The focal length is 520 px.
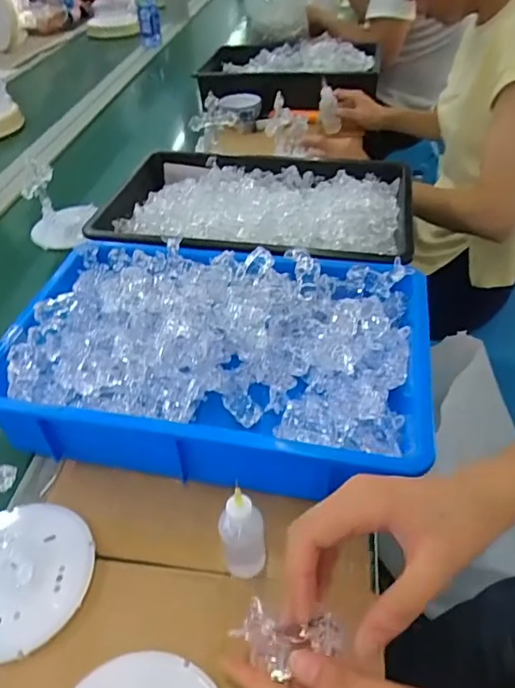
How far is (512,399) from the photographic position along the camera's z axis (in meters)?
1.031

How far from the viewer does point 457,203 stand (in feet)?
2.699

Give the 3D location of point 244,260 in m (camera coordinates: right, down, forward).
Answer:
(-0.016, -0.096, 0.605)

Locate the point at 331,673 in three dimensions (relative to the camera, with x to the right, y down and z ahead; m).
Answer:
(0.037, 0.167, 0.260)

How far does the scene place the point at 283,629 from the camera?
0.920 ft

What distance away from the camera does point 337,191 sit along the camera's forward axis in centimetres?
70.2

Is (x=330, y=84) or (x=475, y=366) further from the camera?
(x=330, y=84)

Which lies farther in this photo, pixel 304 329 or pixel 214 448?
pixel 304 329

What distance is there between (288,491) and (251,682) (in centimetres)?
21.2

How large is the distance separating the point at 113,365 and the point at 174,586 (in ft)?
0.704

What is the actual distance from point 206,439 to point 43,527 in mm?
173

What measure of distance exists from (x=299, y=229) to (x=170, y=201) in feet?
0.639

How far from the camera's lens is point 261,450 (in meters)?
0.413

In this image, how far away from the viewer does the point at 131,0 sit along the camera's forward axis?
2252 millimetres

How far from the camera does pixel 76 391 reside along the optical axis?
49.6 centimetres

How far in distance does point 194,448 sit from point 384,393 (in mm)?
200

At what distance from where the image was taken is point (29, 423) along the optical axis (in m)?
0.454

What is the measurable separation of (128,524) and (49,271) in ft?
1.780

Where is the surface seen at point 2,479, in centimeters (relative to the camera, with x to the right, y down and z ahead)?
(-20.0, 10.6, 39.8)

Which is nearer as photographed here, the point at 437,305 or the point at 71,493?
the point at 71,493

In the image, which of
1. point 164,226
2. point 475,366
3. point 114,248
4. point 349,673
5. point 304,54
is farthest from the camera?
point 304,54

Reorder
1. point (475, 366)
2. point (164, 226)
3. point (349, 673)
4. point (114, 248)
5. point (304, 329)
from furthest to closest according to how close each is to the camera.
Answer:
point (475, 366)
point (164, 226)
point (114, 248)
point (304, 329)
point (349, 673)

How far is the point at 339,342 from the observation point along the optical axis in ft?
1.720
